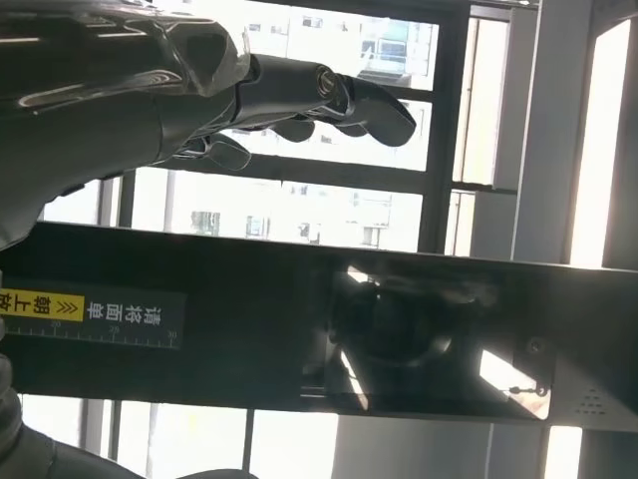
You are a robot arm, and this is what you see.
1. What distance is the column at column 357, row 329 from the camera at, in centimetres? Answer in a sentence.
In this image, the depth of the column at column 357, row 329 is roughly 37.3 centimetres.
2. Based on this photo, what's the distance between the point at column 629, row 407 and the column at column 357, row 329, in centimetres? Answer in a sentence.
The distance from the point at column 629, row 407 to the column at column 357, row 329 is 26.8 centimetres.
3. Tell me the distance between the camera and the point at column 215, row 253. In centimetres, please. Answer in a sentence.
The distance from the camera to the point at column 215, row 253 comes out to 35.8 centimetres.
4. Now determine: the point at column 629, row 407 or the point at column 66, row 320, which is farther from the camera? Answer in a sentence.
Depth comparison of the point at column 629, row 407 and the point at column 66, row 320: the farther is the point at column 629, row 407.
5. What's the camera depth reading for the point at column 224, row 327, in centimetres? Answer in a sentence.
The distance from the camera to the point at column 224, row 327 is 36.0 centimetres.
6. How far away from the viewer does the point at column 300, row 392 sit, in centimetres? Answer in a sentence.
From where the picture was taken, the point at column 300, row 392 is about 36.9 centimetres away.
